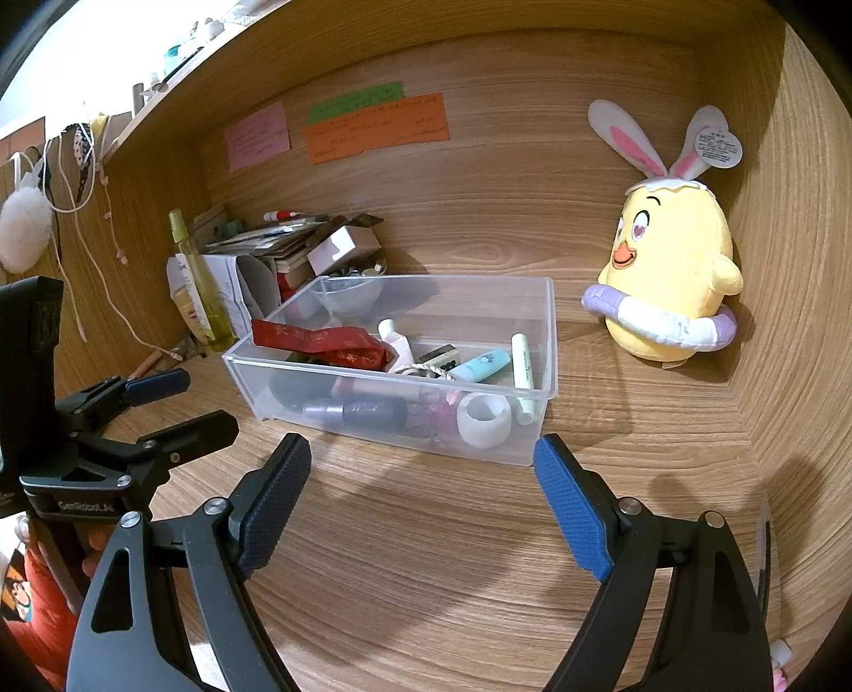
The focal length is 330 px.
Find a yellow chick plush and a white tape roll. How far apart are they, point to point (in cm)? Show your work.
Yellow chick plush: at (670, 270), depth: about 20.0 cm
White tape roll: at (483, 417), depth: about 19.3 cm
Difference across the image: about 19.1 cm
Depth difference = 20.0 - 19.3 = 0.7 cm
Distance = sqrt(difference across the image^2 + depth difference^2) = sqrt(19.1^2 + 0.7^2) = 19.1 cm
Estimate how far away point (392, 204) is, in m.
0.408
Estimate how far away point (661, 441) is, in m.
0.199
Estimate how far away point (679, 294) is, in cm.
19.8
